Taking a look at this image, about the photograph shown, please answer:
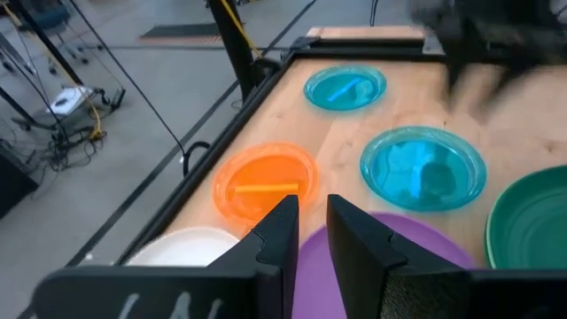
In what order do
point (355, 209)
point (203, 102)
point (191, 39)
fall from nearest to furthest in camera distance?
point (355, 209), point (203, 102), point (191, 39)

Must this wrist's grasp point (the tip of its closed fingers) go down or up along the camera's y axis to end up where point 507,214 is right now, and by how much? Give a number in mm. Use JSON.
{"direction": "down", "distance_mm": 33}

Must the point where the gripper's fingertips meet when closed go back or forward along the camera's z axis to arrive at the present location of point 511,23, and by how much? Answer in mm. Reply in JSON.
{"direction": "forward", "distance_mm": 132}

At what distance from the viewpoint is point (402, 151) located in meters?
0.420

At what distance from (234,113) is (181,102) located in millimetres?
607

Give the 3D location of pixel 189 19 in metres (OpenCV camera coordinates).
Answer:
(-1.393, -2.061, 4.096)

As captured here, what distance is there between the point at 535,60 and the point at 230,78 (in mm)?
2578

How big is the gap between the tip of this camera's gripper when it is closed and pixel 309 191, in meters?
0.293

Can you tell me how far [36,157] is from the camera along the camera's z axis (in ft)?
7.464

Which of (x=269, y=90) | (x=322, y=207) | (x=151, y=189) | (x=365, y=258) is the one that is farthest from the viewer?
(x=151, y=189)

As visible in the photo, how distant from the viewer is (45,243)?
1662mm

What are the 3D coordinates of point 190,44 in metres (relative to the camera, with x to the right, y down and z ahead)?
(-1.124, -1.391, 3.374)

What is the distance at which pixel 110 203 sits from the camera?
5.887 feet

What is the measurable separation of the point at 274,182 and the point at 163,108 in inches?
92.62

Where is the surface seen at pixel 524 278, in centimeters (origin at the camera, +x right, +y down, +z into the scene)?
(2.9, 1.4, 3.4)

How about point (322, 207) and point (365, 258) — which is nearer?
point (365, 258)

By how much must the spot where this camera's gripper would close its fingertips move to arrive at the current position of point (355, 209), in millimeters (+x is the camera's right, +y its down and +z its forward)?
(12, -4, -18)

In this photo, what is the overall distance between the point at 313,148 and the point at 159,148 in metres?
1.891

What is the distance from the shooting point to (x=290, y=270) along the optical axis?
7.2cm

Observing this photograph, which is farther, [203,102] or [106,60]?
[106,60]

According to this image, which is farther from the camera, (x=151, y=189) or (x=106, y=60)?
(x=106, y=60)

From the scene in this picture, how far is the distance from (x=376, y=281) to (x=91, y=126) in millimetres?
2962

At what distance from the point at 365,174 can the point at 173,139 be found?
199.0cm

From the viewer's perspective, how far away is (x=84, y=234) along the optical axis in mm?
1652

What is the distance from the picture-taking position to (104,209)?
1.761 metres

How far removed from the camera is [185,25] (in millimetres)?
3937

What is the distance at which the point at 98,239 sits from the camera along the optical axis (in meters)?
1.604
